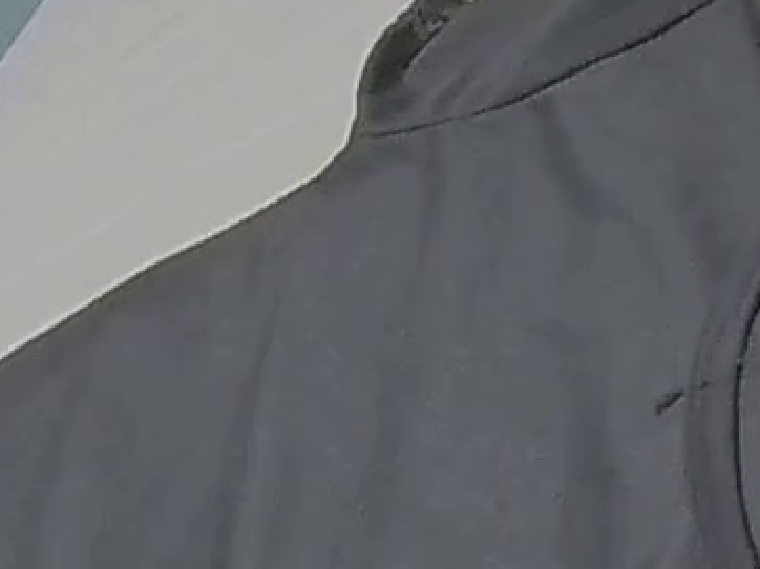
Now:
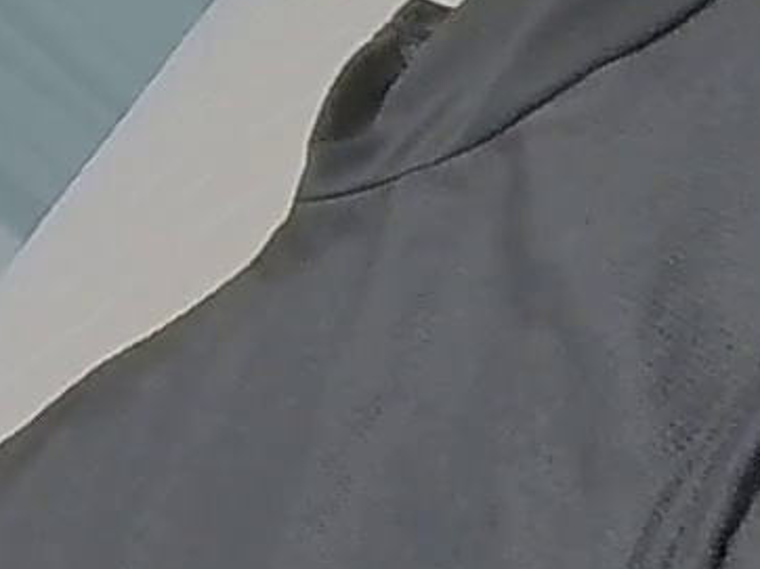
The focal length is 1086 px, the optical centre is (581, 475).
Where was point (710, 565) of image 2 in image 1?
[748, 330]
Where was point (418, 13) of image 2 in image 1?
[436, 1]
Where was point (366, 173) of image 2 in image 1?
[408, 118]
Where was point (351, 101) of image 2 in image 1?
[386, 64]
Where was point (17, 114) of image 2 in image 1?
out of view
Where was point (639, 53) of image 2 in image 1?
[632, 53]
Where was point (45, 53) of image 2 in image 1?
out of view
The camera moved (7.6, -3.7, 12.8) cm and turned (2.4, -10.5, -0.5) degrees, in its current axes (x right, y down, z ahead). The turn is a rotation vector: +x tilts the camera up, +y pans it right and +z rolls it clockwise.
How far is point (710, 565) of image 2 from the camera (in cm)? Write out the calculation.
In image 1: (748, 330)
Lens distortion: small
Corrected for the turn = (748, 330) rotated by (-2.4, 10.5, 0.5) degrees = (960, 373)
Shift in x = 960 − 710 = 250 px
Pixels from centre = 960 − 581 = 379 px
Depth = (focal length × move right − pixels from centre × move ahead) ÷ shift = (1086 × 7.6 − 379 × 12.8) ÷ 250 = (8253.6 − 4851.2) ÷ 250 = 3402.4 ÷ 250 = 13.6 cm
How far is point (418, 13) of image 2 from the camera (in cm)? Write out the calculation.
In image 1: (436, 1)
Lens distortion: too large to triangulate
Estimated depth ≈ 34.4 cm
